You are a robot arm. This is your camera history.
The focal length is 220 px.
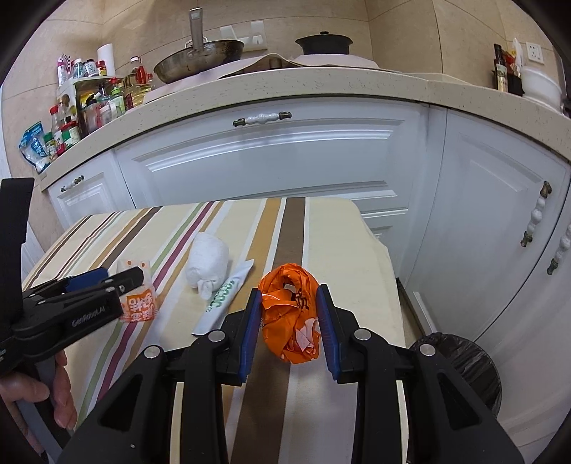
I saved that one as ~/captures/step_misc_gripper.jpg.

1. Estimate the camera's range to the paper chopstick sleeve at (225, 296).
18.5 centimetres from the camera.
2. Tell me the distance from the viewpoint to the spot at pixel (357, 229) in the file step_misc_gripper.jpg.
Roughly 26.4 centimetres.
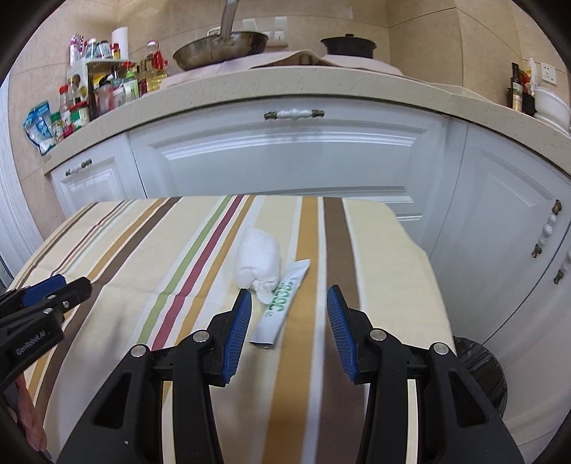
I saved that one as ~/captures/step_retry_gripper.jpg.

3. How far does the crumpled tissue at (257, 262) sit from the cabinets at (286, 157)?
About 34.1 centimetres, straight-line.
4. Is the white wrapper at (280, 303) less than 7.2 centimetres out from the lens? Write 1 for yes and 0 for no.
0
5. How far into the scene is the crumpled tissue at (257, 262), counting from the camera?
The depth is 18.4 centimetres.
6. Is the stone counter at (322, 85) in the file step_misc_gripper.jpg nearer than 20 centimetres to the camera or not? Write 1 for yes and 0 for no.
0
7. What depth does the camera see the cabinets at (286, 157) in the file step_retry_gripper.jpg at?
Close to 45.9 centimetres.
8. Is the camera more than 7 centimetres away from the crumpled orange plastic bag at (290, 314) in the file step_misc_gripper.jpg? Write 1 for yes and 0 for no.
1
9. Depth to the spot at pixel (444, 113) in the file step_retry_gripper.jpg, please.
Around 38.5 centimetres.
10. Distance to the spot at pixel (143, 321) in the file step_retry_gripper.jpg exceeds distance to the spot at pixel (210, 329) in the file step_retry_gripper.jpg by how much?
by 8.0 centimetres
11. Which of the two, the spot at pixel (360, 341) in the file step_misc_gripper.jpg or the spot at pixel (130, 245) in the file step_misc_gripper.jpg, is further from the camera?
The spot at pixel (130, 245) in the file step_misc_gripper.jpg is the farther one.
